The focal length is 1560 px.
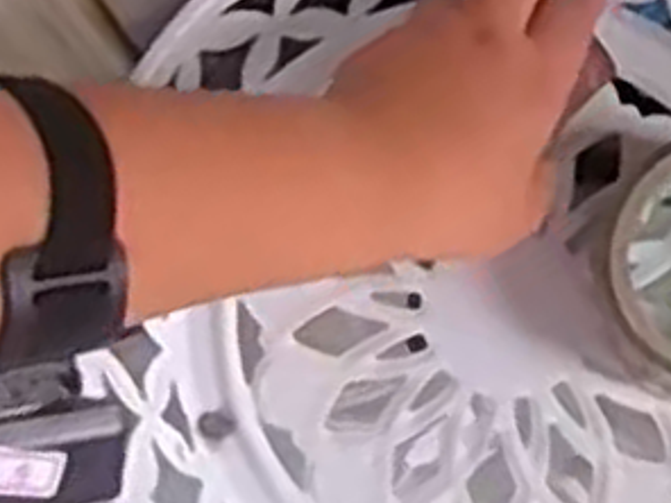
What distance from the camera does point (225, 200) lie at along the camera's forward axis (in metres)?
0.479

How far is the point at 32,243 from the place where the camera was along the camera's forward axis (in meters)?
0.412

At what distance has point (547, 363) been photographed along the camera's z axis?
61.8 centimetres

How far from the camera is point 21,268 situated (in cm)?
41.1

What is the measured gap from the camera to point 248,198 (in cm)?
48.4

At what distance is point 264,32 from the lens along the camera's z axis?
612 mm

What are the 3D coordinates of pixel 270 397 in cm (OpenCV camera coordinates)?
(-2.5, 5.7, 62.1)

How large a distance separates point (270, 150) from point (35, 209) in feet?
0.317

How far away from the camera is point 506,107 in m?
0.536

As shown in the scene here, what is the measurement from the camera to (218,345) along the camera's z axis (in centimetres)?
61.9

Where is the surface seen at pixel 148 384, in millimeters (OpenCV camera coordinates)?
(-68, 49, 594)

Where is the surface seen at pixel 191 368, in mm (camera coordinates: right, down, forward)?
(-54, 45, 613)

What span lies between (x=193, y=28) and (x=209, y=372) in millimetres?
132

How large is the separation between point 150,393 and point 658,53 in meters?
0.241

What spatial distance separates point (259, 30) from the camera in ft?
2.000

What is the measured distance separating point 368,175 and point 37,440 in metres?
0.136
